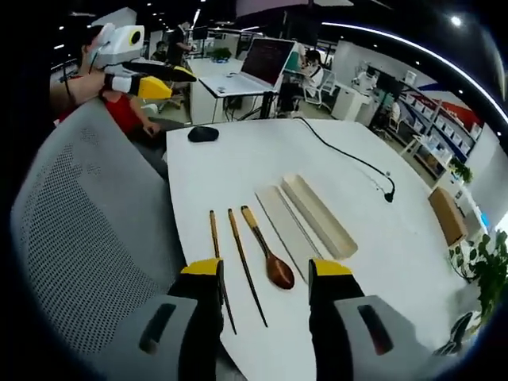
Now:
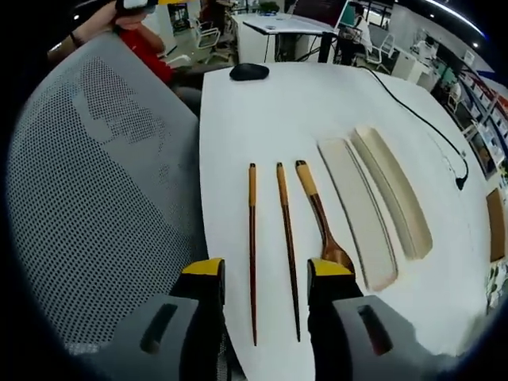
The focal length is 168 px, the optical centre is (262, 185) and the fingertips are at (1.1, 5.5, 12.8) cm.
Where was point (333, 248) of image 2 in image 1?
[274, 260]
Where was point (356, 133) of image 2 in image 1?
[284, 181]
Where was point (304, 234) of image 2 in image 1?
[252, 253]
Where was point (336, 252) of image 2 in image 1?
[276, 262]
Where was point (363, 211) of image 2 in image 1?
[292, 234]
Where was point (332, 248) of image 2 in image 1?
[273, 261]
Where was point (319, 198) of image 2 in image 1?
[259, 229]
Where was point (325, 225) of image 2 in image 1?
[266, 246]
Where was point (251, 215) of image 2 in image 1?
[215, 244]
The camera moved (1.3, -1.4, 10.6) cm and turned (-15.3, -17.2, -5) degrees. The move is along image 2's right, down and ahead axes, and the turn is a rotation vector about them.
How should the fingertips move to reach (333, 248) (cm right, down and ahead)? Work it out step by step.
Match in image 1: (274, 260)
Lens distortion: significant, but it mostly cancels in the depth
Corrected for the turn = (274, 260) rotated by (15.3, 17.2, 5) degrees = (320, 216)
Disparity in y = 216 − 248 = -32 px
Pixels from centre = 216 − 185 = 31 px
Depth = (focal length × move down − pixels from centre × move ahead) / disparity = (168 × (-1.4) − 31 × 10.6) / (-32) = (-235.2 − 328.6) / (-32) = -563.8 / (-32) = 17.6 cm
Right of the camera ≈ 8.3 cm
Down from the camera ≈ 7.3 cm
Offset = (right, down, depth) − fingertips = (8.3, 7.3, 17.6) − (1.1, 5.5, 12.8) = (7.2, 1.8, 4.8) cm
Between the fingers? no
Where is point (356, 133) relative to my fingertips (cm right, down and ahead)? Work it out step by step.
Match in image 1: (284, 181)
Lens distortion: too large to triangulate
Depth ≈ 24.6 cm
Right of the camera ≈ 16.1 cm
Down from the camera ≈ -8.9 cm
Offset = (right, down, depth) − fingertips = (16.1, -8.9, 24.6) − (1.1, 5.5, 12.8) = (15.0, -14.4, 11.8) cm
Between the fingers? no
